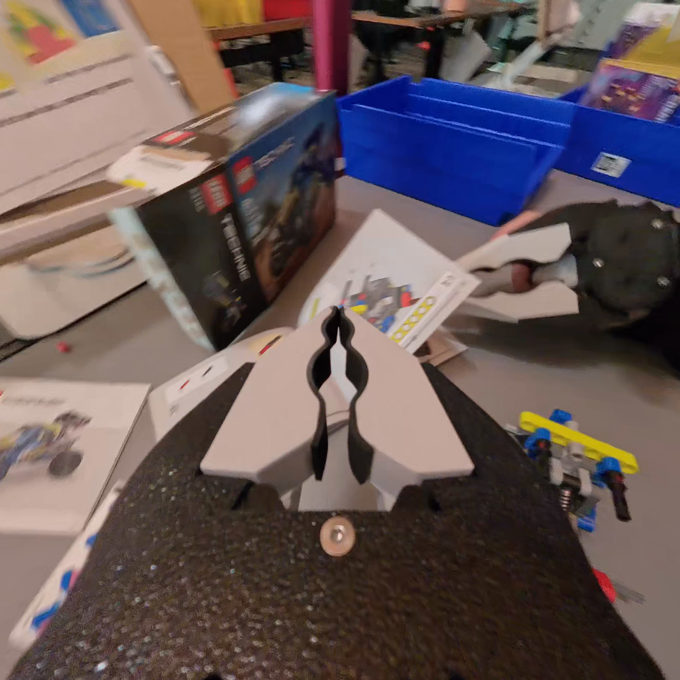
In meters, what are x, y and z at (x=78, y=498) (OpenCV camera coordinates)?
(-0.173, 0.105, 0.189)

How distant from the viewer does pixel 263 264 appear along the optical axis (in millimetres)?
262

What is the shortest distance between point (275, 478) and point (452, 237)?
1.301ft

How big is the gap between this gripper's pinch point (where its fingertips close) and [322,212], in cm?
24.0

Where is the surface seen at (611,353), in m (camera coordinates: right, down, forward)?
(0.255, 0.013, 0.268)

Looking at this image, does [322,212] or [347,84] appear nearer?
[322,212]

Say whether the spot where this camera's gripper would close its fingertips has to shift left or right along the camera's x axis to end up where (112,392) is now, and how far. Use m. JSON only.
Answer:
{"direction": "left", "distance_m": 0.188}

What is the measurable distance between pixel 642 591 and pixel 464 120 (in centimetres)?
62.7

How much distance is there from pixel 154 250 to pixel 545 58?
5.154m

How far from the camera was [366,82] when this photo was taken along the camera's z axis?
2.932 metres

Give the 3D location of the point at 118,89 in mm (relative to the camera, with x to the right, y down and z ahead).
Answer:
(-176, -200, 227)

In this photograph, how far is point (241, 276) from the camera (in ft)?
0.792

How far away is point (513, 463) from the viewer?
66 millimetres

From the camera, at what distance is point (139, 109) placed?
23.8 centimetres

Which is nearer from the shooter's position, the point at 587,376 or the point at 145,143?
the point at 145,143

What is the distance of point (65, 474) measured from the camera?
0.649 feet

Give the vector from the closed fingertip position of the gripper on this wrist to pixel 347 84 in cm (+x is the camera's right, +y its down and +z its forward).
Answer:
(1.2, -41.0, 32.1)

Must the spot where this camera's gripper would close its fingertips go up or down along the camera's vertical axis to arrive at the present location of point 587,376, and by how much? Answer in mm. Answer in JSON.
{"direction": "down", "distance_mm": 47}

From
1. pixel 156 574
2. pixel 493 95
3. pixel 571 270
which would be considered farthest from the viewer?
pixel 493 95

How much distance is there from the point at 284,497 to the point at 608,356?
0.331 meters

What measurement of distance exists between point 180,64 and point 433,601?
1.267ft

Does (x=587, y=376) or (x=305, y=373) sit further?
(x=587, y=376)

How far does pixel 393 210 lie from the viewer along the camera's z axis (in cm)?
42.4

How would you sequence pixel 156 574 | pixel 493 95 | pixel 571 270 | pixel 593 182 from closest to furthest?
pixel 156 574 < pixel 571 270 < pixel 493 95 < pixel 593 182

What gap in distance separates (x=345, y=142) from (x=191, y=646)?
0.546m

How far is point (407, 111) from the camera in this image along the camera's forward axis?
543mm

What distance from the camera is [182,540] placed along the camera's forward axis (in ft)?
0.162
